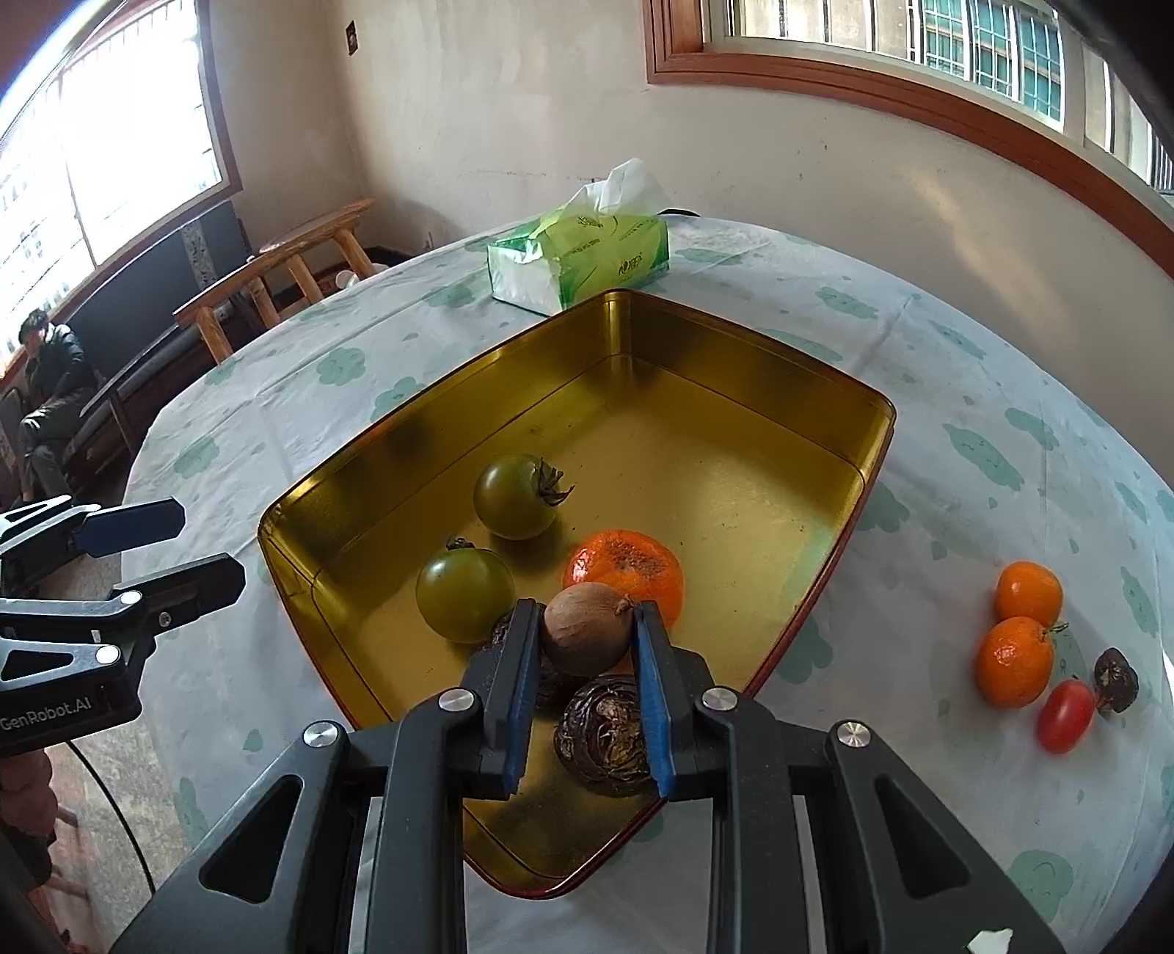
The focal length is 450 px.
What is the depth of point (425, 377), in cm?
29.0
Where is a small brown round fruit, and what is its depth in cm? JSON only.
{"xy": [588, 637], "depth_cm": 10.5}
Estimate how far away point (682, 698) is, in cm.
7.9
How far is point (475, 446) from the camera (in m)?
0.237
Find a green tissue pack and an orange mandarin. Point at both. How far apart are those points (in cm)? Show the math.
Green tissue pack: at (588, 257), depth: about 30.1 cm
Orange mandarin: at (624, 573), depth: about 14.5 cm
Gap in the image plane: about 20.4 cm
Depth gap = 30.1 - 14.5 = 15.6 cm
Total distance = sqrt(gap in the image plane^2 + depth gap^2) = sqrt(20.4^2 + 15.6^2) = 25.7 cm
